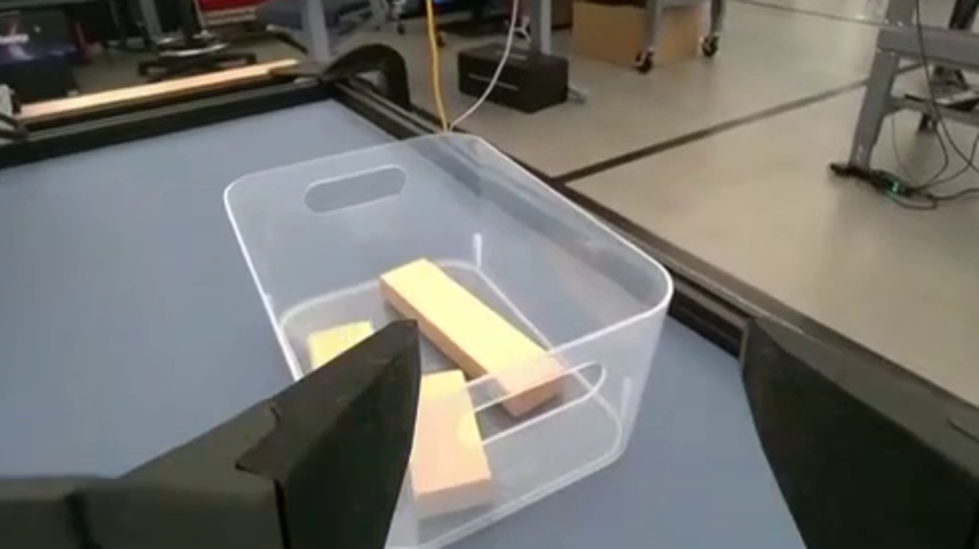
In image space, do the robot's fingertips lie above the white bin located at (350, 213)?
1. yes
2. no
2.

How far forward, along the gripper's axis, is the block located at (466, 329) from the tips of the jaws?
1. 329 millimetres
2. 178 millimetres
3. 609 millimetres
2.

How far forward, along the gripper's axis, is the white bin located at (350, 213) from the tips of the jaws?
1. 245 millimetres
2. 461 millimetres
1.

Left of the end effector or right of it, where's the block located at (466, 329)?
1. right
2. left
2.

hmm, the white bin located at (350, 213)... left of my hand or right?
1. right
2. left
2.

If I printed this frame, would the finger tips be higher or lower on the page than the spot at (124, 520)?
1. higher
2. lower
1.

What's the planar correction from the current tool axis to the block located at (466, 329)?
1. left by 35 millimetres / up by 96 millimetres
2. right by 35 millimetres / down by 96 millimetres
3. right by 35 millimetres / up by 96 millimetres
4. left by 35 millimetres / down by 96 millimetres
4.

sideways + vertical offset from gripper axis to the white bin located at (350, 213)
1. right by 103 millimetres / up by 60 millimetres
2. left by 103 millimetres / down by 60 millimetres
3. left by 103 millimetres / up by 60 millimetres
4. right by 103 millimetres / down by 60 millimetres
2.

